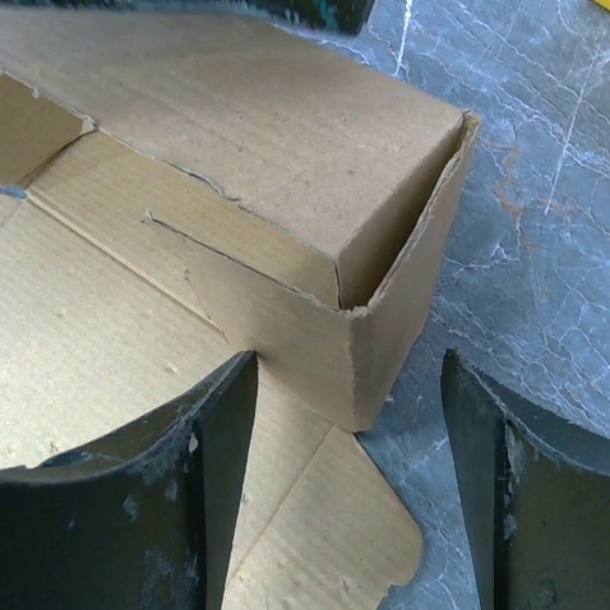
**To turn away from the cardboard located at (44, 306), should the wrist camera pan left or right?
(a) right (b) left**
a

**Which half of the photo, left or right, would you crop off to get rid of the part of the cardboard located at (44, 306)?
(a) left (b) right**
a

